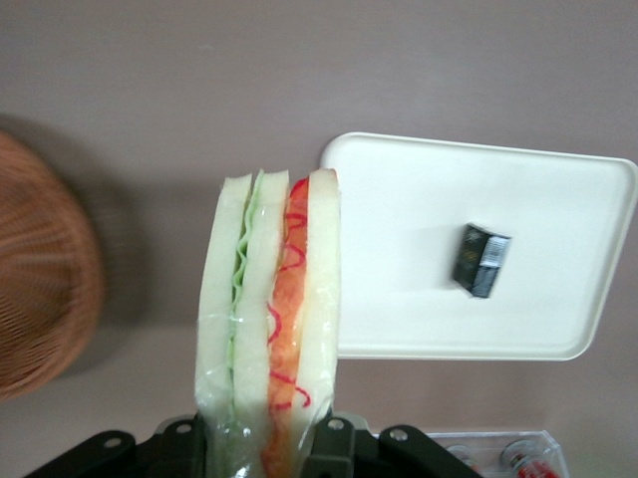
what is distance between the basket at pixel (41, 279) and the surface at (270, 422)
15.7 inches.

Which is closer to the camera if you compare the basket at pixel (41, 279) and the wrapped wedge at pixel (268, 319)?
The wrapped wedge.

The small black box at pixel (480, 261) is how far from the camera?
16.0 inches.

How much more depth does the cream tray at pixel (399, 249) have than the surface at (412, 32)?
2.4 inches.

